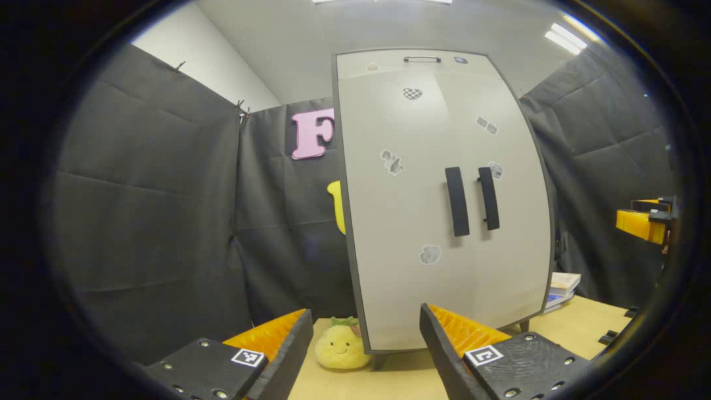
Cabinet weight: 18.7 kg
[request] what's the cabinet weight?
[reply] The cabinet weighs 18.7 kg.
[request] Depth to the yellow plush toy at (x=342, y=347), please.
[reply] ~0.540 m
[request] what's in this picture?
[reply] A wide-angle gripper view of a pale grey cabinet with dark handles and stickers, with a yellow smiling plush beside it and black curtains behind.
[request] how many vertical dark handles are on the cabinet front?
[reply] There are two vertical dark handles.
[request] what depth is the tall grey shoe cabinet at (x=445, y=196) at
[reply] ~0.458 m
